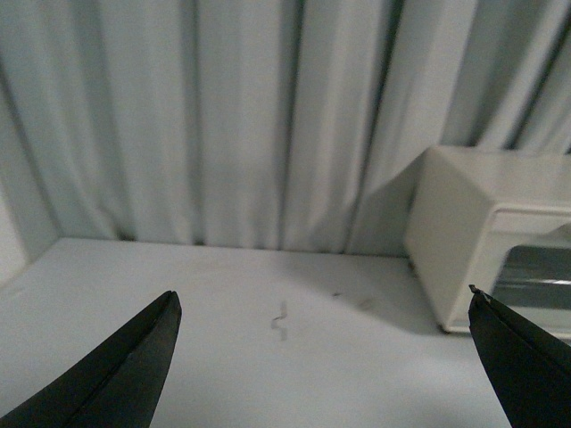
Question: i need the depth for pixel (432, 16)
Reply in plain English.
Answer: Close to 41.1 cm.

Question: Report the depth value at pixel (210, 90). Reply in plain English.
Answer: The depth is 46.7 cm.

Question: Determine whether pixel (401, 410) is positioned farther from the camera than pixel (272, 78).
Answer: No

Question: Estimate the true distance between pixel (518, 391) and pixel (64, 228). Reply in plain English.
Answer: Around 67.5 cm, point to point.

